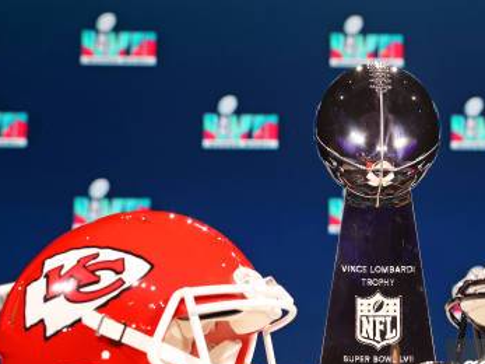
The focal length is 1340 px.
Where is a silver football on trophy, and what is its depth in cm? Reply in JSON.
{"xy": [378, 133], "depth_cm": 177.2}
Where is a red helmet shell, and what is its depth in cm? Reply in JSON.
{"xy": [113, 290], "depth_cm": 141.2}
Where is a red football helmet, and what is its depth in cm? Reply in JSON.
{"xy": [155, 349], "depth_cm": 135.5}
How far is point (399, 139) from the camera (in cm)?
177.6
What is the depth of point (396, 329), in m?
1.84
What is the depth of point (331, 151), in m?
1.80
